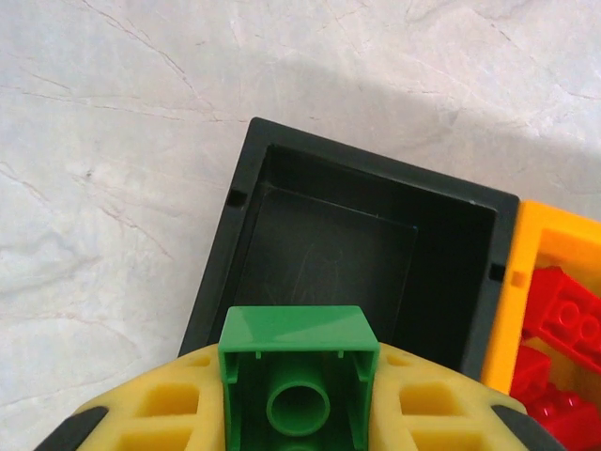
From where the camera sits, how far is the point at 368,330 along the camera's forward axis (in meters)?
0.078

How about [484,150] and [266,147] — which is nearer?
[266,147]

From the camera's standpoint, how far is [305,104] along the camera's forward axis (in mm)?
232

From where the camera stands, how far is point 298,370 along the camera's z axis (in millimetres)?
76

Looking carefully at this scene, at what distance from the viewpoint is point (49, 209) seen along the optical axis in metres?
0.213

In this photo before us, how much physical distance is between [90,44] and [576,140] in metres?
0.321

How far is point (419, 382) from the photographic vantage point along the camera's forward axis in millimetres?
70

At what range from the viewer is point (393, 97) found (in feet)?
0.781

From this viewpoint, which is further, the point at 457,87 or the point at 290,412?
the point at 457,87

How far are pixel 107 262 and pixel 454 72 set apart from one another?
25.0 cm

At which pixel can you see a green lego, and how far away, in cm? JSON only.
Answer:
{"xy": [299, 366], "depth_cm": 7.7}

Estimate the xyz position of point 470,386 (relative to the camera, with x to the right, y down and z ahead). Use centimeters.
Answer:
(3.3, 3.0, 6.8)

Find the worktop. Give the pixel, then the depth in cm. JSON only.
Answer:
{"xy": [112, 141], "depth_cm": 21.9}

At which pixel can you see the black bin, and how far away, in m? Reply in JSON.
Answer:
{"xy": [329, 253], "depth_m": 0.222}

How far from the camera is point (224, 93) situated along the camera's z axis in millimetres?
228

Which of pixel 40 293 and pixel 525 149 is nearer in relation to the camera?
pixel 40 293

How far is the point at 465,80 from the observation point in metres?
0.244

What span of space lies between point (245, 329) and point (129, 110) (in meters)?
0.194

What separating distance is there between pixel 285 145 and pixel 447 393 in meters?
0.108

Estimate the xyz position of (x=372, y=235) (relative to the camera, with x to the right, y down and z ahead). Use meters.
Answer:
(0.047, 0.005, 0.225)
